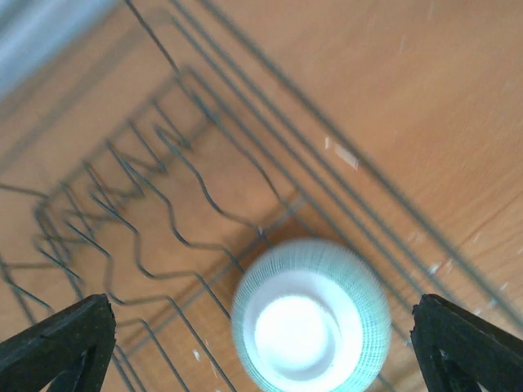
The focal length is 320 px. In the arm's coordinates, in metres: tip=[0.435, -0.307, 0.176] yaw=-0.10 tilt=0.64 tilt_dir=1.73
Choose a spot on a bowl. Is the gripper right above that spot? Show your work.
Bowl: pixel (311, 316)
Going straight down, the gripper lands at: (293, 286)
Offset right in the image ≈ 0.010 m
Offset up in the image ≈ -0.016 m
Image right, in the arm's axes = (cos(yaw), sin(yaw)) = (cos(-0.10), sin(-0.10)) = (0.995, -0.100)
Image up, in the arm's axes = (-sin(yaw), cos(yaw)) = (0.100, 0.995)
Move = offset right × image right + offset up × image up = 0.010 × (0.995, -0.100) + (-0.016) × (0.100, 0.995) = (0.008, -0.017) m
Goal = tip + move = (0.435, -0.307) + (0.008, -0.017) = (0.443, -0.324) m
Length of the move = √(0.008² + (-0.017)²) = 0.019 m
Lined up (within 0.02 m)? 0.019 < 0.02, so yes
